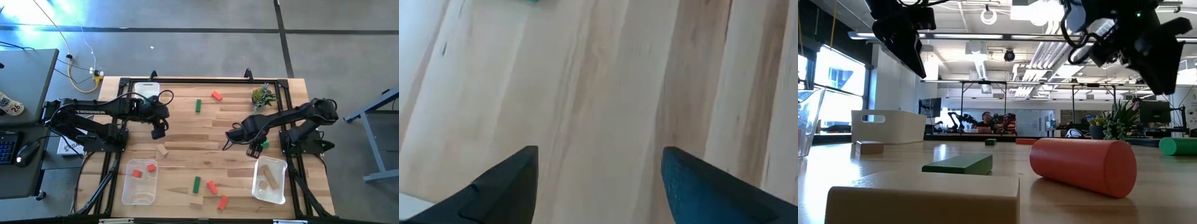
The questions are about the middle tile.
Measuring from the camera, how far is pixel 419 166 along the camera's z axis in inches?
10.80

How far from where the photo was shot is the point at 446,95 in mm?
284

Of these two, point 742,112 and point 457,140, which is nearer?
point 742,112

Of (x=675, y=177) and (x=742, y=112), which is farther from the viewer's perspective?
(x=742, y=112)

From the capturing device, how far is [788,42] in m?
0.261

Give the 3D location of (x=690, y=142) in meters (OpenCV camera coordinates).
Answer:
(0.074, 0.025, 0.255)

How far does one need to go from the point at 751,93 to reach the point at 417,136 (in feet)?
0.984

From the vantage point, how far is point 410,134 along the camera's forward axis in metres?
0.281

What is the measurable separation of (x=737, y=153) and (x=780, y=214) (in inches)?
7.82

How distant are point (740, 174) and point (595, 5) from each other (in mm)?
191

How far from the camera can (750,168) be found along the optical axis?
247 mm

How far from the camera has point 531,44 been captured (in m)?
0.284

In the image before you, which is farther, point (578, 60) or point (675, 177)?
point (578, 60)

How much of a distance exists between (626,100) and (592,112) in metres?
0.031

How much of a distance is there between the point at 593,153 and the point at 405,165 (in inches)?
7.04

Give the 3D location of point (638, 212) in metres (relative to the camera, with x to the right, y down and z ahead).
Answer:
(0.032, 0.081, 0.250)

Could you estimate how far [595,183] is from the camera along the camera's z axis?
25.7cm

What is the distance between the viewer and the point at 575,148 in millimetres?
264

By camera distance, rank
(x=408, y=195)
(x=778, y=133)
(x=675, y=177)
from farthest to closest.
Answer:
(x=408, y=195)
(x=778, y=133)
(x=675, y=177)

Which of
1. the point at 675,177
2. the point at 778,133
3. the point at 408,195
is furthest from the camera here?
the point at 408,195

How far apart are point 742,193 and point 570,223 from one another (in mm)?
201

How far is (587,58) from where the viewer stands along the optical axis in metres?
0.277

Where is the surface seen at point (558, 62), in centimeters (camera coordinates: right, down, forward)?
(-3.7, -4.6, 27.9)
